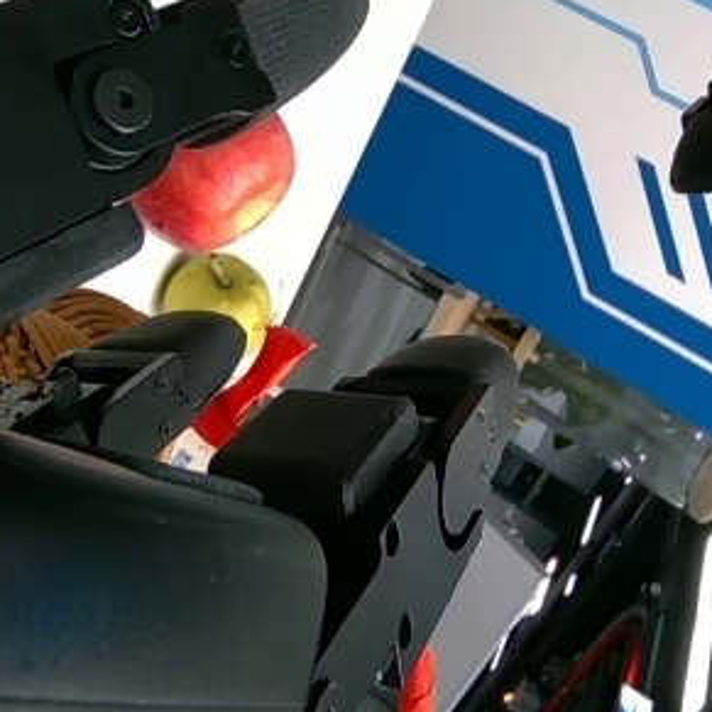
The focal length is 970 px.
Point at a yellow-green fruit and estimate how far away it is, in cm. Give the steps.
Position in the image: (216, 285)
Edge pixels: (175, 271), (270, 317)
Apparent size = sqrt((270 - 175)^2 + (317 - 271)^2) = 106 px
Physical size: about 6.1 cm
Distance = focal length * physical size / apparent size = 970 * 6.1 / 106 = 55.8 cm
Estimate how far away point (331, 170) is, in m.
0.742
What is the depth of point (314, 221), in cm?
77.4
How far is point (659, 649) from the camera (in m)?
3.940
